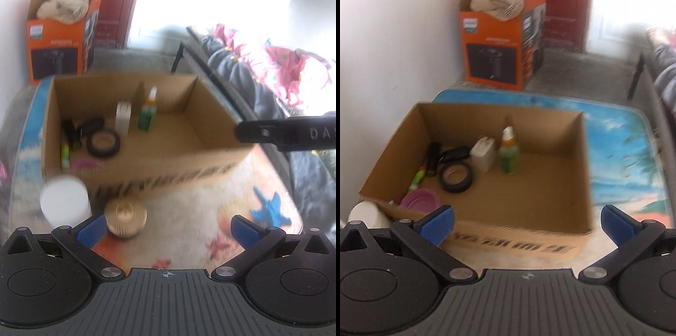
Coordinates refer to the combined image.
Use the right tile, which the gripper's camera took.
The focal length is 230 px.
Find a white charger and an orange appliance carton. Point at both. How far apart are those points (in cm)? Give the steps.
White charger: pixel (483, 155), depth ≈ 38.1 cm
Orange appliance carton: pixel (499, 45), depth ≈ 122.4 cm
Difference across the image ≈ 63.6 cm
Depth difference = 122.4 − 38.1 = 84.3 cm
Straight-line distance = √(difference across the image² + depth difference²) = √(63.6² + 84.3²) = 105.6 cm
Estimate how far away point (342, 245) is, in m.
0.057
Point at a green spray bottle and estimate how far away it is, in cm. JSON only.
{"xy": [509, 155], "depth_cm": 37.4}
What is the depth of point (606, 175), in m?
0.414
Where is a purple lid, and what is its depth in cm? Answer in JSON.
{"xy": [420, 200], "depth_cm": 35.4}
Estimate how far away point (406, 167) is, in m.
0.357
